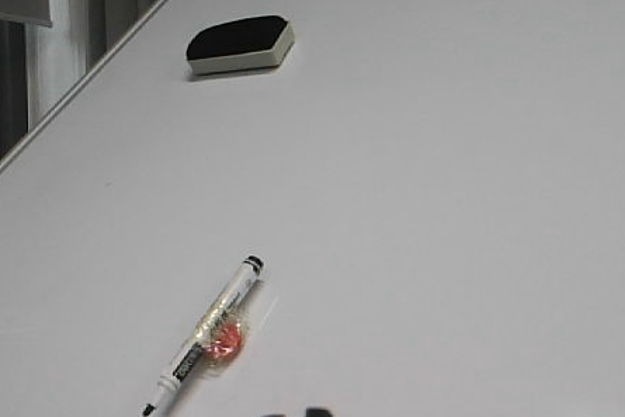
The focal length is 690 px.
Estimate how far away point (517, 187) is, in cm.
47.5
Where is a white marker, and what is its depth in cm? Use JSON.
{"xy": [246, 275], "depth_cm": 49.2}
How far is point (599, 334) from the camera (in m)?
0.39
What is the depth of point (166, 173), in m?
0.65
